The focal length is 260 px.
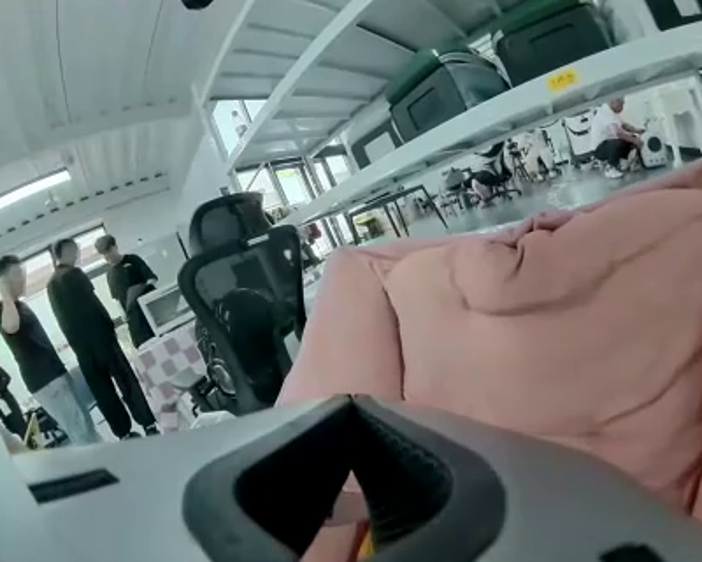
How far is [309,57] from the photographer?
2.079ft

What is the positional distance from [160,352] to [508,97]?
161.2 cm

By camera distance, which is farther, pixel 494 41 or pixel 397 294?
pixel 494 41

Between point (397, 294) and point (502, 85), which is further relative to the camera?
point (502, 85)

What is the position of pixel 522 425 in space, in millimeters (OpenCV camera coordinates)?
(181, 157, 235)

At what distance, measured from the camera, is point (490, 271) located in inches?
9.79

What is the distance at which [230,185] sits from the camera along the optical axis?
4.105ft

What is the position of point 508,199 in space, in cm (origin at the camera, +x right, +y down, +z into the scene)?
(235.6, -121.5, 352.2)

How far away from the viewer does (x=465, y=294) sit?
269 mm

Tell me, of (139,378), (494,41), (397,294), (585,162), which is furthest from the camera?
(585,162)

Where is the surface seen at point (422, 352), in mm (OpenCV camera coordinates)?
(89, 90, 323)

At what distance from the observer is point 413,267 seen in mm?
337

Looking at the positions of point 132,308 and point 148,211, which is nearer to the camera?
point 132,308

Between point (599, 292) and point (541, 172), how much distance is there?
189.06 inches

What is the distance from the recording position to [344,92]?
97.8 centimetres

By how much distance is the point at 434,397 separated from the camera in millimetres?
318

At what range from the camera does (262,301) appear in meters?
0.865

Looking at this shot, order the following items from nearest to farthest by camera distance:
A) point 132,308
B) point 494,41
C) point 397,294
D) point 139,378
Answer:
point 397,294 < point 494,41 < point 139,378 < point 132,308

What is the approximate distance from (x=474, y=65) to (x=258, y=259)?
0.832 metres

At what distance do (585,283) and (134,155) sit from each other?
167.80 inches

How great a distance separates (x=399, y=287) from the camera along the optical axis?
0.349 meters

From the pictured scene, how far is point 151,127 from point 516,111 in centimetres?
357.9

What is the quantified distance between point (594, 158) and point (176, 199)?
6.673 m
